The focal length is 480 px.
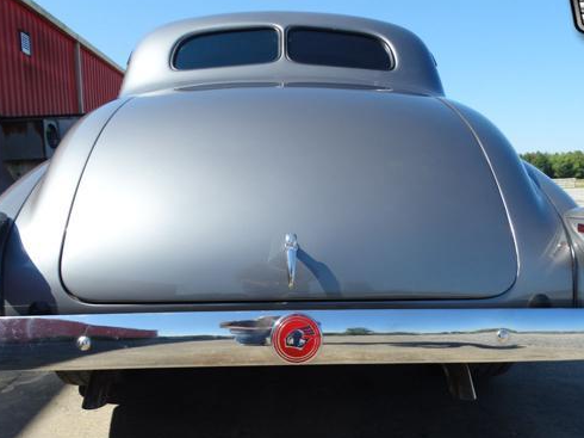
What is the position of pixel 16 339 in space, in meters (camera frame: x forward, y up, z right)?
(1.36, -0.34, -0.79)

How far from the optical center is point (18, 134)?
816 centimetres

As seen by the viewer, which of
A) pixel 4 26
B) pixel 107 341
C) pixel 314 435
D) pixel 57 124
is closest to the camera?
pixel 107 341

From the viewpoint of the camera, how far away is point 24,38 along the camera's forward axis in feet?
33.0

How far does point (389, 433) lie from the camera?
81.5 inches

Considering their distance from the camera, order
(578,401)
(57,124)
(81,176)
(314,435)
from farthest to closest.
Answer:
(57,124) > (578,401) > (314,435) > (81,176)

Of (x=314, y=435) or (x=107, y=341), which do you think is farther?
(x=314, y=435)

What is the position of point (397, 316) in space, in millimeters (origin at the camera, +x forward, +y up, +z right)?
(1397, -285, 307)

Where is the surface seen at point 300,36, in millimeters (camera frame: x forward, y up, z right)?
(2642, 1002, 49)

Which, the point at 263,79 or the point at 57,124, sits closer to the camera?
the point at 263,79

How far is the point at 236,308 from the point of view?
1422mm

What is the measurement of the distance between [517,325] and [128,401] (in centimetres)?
187

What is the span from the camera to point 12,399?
2.50 m

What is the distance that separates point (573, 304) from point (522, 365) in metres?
1.68

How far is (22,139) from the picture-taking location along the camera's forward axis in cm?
809

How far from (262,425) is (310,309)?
0.99 m

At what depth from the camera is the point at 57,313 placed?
4.74 feet

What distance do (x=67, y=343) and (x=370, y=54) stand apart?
214 centimetres

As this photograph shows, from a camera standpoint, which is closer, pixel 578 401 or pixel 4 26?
pixel 578 401

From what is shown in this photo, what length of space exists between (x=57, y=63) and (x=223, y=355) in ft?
40.1

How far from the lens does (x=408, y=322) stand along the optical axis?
1394 millimetres

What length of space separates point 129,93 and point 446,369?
1944mm

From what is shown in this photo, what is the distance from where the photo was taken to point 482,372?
6.99 ft
